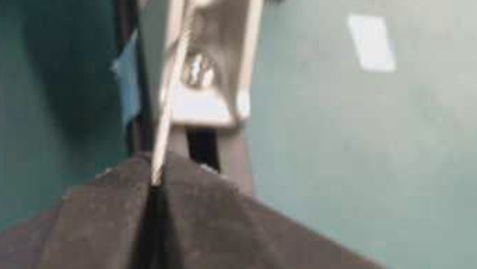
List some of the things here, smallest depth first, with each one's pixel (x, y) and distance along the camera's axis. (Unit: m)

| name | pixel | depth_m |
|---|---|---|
| blue tape piece | [125, 69] | 0.198 |
| white paper piece | [369, 35] | 0.254 |

